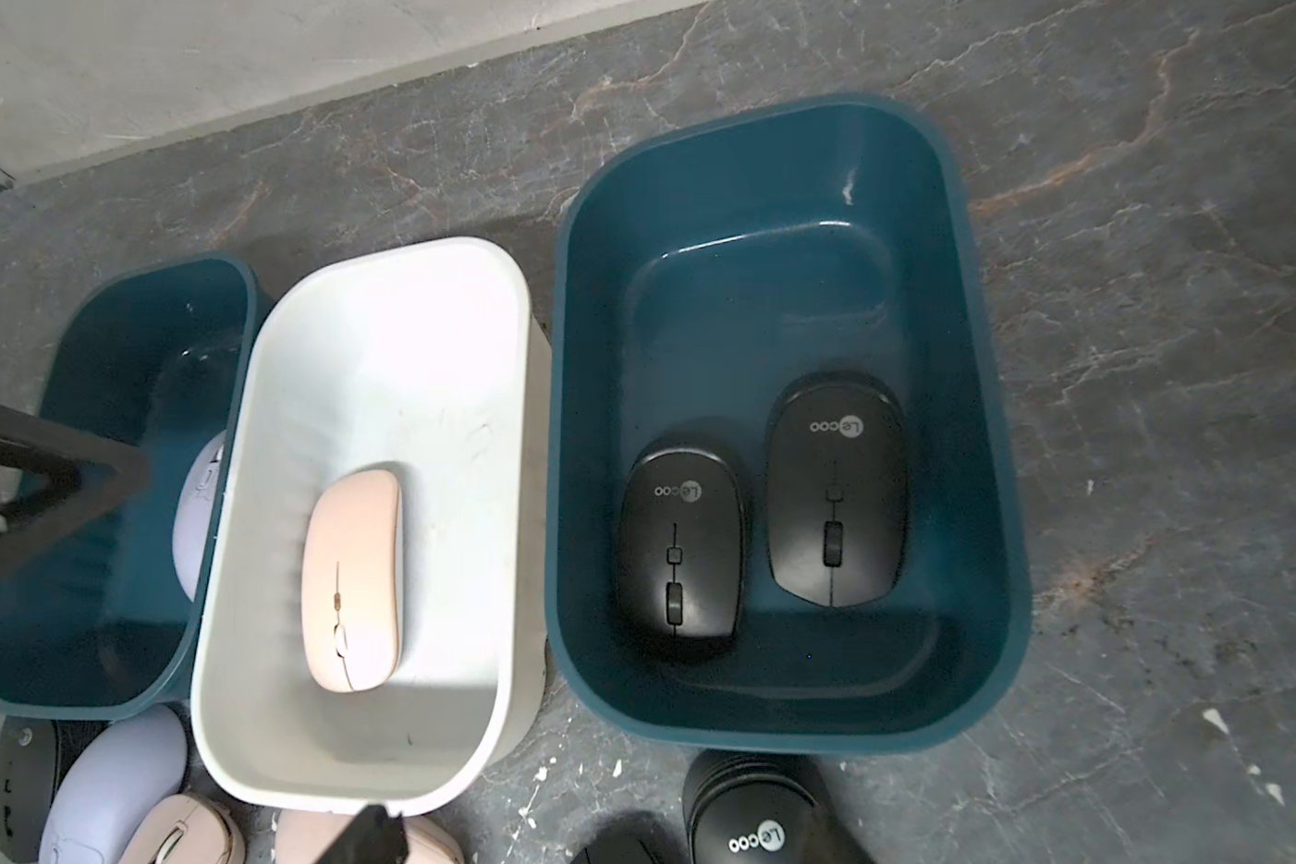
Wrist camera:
(1) depth from camera for the matte black ribbed-sided mouse near 680,529
(Unit: millimetres) Leave out the unit.
Solution: 266
(2) How wide do my fingers need to spread to hold the matte black ribbed-sided mouse near 680,529, in millimetres? Leave out the unit.
Solution: 54
